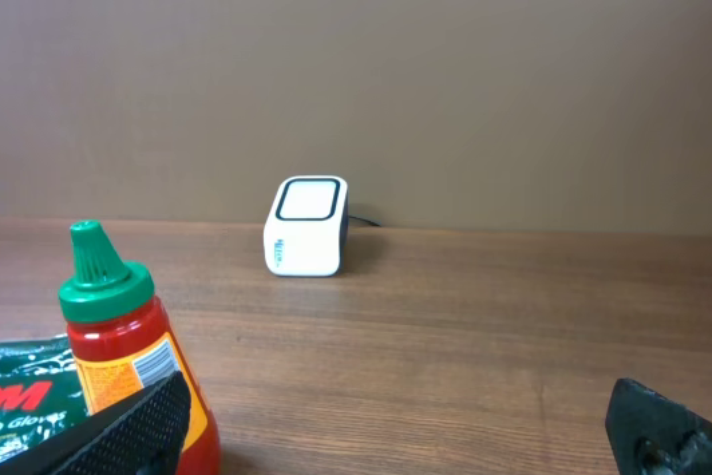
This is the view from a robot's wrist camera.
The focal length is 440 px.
From the tips of the fingers, how far is it to the round green lid at [110, 287]?
=> ~7.1in
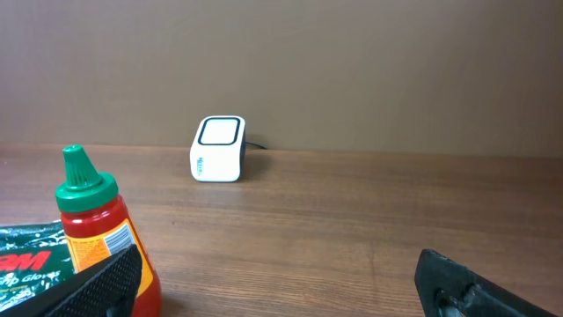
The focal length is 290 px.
From the tips of the fingers, how far is it to the round green lid at [86, 192]?
=> ~7.0in
